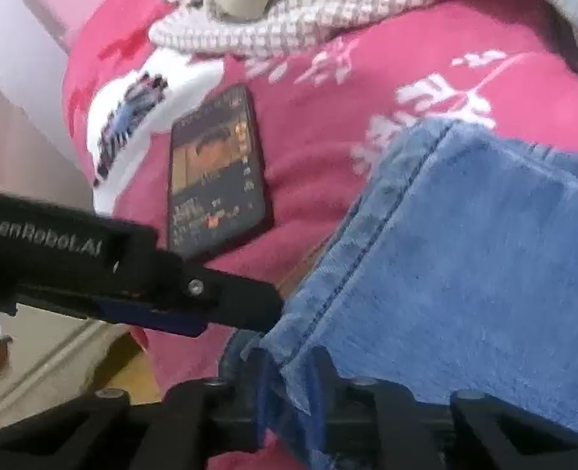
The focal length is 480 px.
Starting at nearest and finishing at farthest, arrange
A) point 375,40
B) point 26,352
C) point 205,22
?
point 375,40 → point 205,22 → point 26,352

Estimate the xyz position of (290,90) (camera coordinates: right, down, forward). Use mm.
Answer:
(1, -106, 341)

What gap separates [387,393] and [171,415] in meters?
0.043

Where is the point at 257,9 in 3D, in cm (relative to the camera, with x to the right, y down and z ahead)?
(-2.7, -19.6, 38.3)

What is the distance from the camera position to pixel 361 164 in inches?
10.23

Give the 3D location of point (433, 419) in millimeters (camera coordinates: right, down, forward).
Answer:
(28, 35, 84)

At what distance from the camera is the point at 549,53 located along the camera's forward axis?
0.257 meters

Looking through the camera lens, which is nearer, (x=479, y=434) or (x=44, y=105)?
(x=479, y=434)

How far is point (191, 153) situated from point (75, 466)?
0.296m

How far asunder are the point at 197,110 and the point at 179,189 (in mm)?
89

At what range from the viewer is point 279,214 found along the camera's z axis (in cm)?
26.4

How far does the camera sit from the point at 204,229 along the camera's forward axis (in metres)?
0.280

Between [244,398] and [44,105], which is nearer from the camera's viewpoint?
[244,398]

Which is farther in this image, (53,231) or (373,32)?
(373,32)

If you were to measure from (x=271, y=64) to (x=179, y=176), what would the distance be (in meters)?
0.125

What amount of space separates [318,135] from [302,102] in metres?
0.043

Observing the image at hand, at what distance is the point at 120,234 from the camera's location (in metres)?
0.122

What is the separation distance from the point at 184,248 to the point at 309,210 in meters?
0.080

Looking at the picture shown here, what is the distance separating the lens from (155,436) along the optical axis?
7.3 centimetres

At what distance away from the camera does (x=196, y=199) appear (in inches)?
11.89

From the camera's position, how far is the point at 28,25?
0.720 metres

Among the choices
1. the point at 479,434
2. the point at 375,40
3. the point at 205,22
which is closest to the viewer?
the point at 479,434

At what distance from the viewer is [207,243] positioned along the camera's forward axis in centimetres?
27.0
